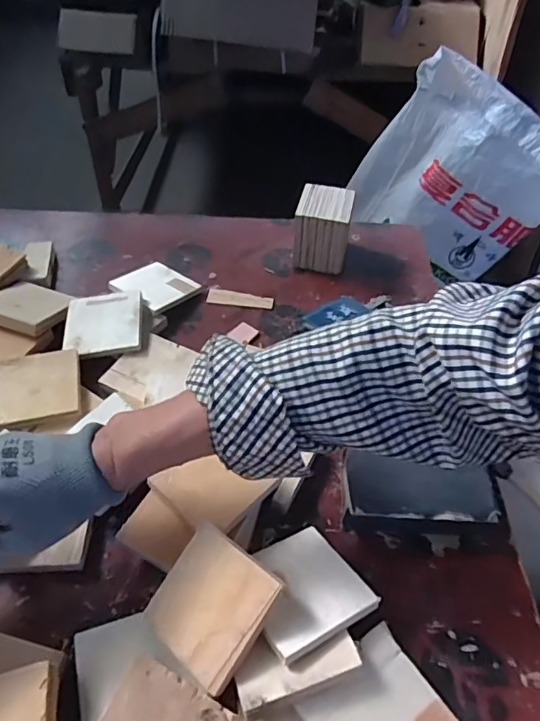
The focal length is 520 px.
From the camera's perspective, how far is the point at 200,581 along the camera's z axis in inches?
16.25

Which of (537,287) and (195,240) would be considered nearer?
(537,287)

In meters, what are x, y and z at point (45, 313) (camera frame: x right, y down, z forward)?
(-0.272, -0.058, 0.632)

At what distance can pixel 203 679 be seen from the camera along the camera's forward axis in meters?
0.375

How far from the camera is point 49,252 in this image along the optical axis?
728 mm

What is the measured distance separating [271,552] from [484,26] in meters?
1.468

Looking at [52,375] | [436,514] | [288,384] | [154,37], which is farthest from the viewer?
[154,37]

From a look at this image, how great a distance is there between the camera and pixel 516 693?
0.409m

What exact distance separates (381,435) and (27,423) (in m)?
0.363

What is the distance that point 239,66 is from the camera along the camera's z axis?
134.1 cm

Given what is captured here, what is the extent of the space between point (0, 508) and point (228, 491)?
0.611ft

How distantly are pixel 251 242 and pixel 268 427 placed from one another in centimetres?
50.3

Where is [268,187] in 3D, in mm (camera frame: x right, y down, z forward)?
(-5, -592, 1759)

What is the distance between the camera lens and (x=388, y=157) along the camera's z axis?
1.211 metres

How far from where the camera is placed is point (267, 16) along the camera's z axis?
1.285 meters

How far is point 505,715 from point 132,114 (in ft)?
5.120

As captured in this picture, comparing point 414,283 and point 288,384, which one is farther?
point 414,283

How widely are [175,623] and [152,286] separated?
429 millimetres

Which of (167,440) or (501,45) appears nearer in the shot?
(167,440)

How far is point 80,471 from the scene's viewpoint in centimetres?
37.4

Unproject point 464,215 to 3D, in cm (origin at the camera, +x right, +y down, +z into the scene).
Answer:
(42.0, -31.3, 110.9)

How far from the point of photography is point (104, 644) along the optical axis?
0.399 metres

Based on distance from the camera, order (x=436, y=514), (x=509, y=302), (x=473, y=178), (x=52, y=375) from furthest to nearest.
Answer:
(x=473, y=178)
(x=52, y=375)
(x=436, y=514)
(x=509, y=302)
